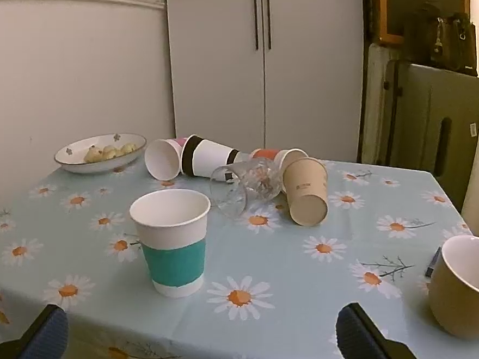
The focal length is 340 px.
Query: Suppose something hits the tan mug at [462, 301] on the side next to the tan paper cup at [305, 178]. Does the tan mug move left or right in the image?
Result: right
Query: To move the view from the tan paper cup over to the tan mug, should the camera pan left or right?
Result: right
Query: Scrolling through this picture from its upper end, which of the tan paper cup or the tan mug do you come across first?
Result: the tan paper cup
